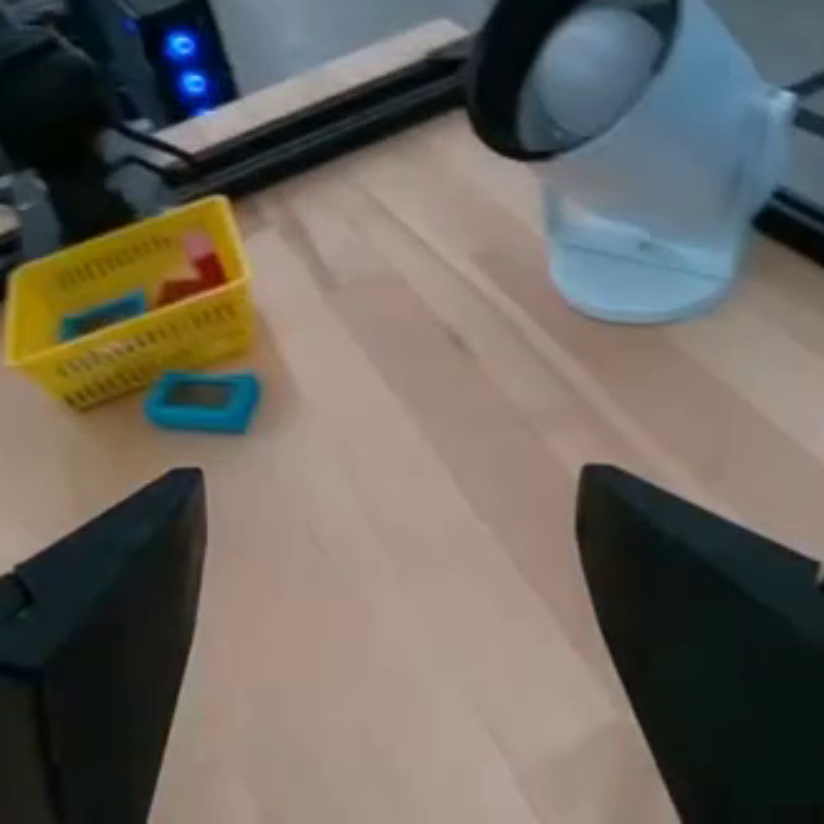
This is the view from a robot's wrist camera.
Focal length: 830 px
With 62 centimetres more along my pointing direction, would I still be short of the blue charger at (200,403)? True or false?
False.

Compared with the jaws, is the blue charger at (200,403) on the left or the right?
Left.

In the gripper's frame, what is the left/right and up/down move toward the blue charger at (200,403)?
8.2 centimetres to the left; 13.2 centimetres down.

